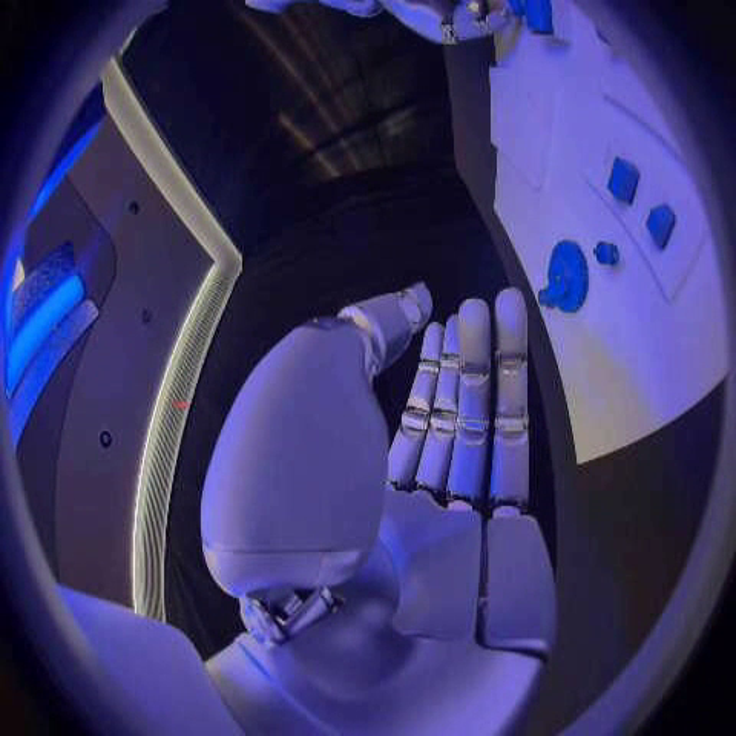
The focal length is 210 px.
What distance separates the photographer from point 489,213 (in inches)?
14.17

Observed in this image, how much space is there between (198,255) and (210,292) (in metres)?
0.282

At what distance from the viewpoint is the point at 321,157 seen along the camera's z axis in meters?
0.968

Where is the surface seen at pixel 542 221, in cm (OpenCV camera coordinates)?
(21.4, -14.7, 18.2)

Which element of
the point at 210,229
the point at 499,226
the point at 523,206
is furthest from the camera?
the point at 210,229

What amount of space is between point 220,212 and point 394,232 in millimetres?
1487

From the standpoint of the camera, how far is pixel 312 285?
926 mm

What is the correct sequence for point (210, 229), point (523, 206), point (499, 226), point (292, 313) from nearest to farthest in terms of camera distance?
point (523, 206)
point (499, 226)
point (292, 313)
point (210, 229)

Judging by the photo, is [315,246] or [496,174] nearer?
[496,174]

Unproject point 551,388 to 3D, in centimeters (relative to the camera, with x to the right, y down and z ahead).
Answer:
(25.8, 2.4, 23.1)

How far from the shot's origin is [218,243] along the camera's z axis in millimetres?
1283

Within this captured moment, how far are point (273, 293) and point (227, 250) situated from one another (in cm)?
81.2

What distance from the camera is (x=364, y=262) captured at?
0.849m

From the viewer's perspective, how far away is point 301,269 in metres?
1.019

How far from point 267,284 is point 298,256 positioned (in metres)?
0.230

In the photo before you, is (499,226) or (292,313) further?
(292,313)

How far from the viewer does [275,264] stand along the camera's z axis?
3.813ft

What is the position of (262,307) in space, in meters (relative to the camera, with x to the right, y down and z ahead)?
(-0.597, -0.268, 1.035)

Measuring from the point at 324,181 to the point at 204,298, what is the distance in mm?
1042

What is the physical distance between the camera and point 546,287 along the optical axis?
0.204 m

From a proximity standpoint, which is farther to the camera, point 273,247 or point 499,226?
point 273,247

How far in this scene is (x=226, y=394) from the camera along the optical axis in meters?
0.911

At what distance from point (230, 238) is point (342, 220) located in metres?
1.110
